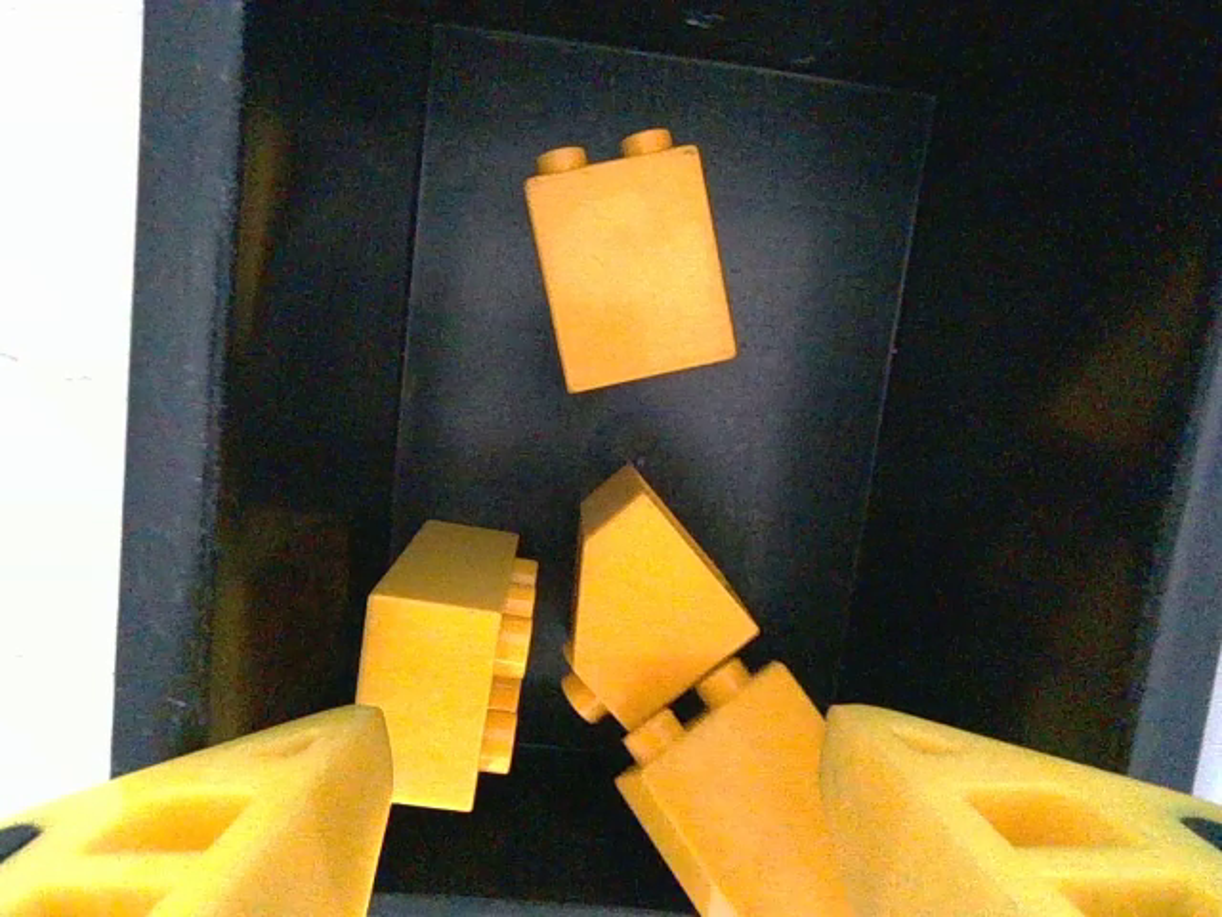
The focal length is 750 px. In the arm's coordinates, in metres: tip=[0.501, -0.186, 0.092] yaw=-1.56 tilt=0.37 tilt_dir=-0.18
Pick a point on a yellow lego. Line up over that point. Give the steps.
Yellow lego: pixel (447, 619)
Going straight down, the gripper lands at: (591, 651)
Gap right in the picture ≈ -0.022 m
Gap up in the picture ≈ 0.011 m
Picture right, in the arm's axes = (cos(yaw), sin(yaw)) = (cos(-1.56), sin(-1.56)) = (0.011, -1.000)
Picture up, in the arm's axes = (-sin(yaw), cos(yaw)) = (1.000, 0.011)
Move = gap right * picture right + gap up * picture up = -0.022 * (0.011, -1.000) + 0.011 * (1.000, 0.011) = (0.011, 0.022) m
Goal = tip + move = (0.501, -0.186) + (0.011, 0.022) = (0.512, -0.164) m
Distance to move = sqrt(0.011^2 + 0.022^2) = 0.025 m
Lined up before the move (within 0.02 m)? 0.025 >= 0.02, so no
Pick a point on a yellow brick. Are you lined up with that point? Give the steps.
Yellow brick: pixel (659, 616)
Going straight down, the gripper lands at: (591, 651)
Gap right in the picture ≈ 0.011 m
Gap up in the picture ≈ 0.007 m
Picture right, in the arm's axes = (cos(yaw), sin(yaw)) = (cos(-1.56), sin(-1.56)) = (0.011, -1.000)
Picture up, in the arm's axes = (-sin(yaw), cos(yaw)) = (1.000, 0.011)
Move = gap right * picture right + gap up * picture up = 0.011 * (0.011, -1.000) + 0.007 * (1.000, 0.011) = (0.007, -0.011) m
Goal = tip + move = (0.501, -0.186) + (0.007, -0.011) = (0.508, -0.197) m
Distance to move = sqrt(0.007^2 + (-0.011)^2) = 0.013 m
Lined up (within 0.02 m)? 0.013 < 0.02, so yes
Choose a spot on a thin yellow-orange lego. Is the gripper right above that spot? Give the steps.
Thin yellow-orange lego: pixel (625, 239)
Going straight down, the gripper lands at: (591, 651)
Gap right in the picture ≈ 0.008 m
Gap up in the picture ≈ 0.071 m
Picture right, in the arm's axes = (cos(yaw), sin(yaw)) = (cos(-1.56), sin(-1.56)) = (0.011, -1.000)
Picture up, in the arm's axes = (-sin(yaw), cos(yaw)) = (1.000, 0.011)
Move = gap right * picture right + gap up * picture up = 0.008 * (0.011, -1.000) + 0.071 * (1.000, 0.011) = (0.071, -0.007) m
Goal = tip + move = (0.501, -0.186) + (0.071, -0.007) = (0.572, -0.193) m
Distance to move = sqrt(0.071^2 + (-0.007)^2) = 0.071 m
Lined up (within 0.02 m)? 0.071 >= 0.02, so no
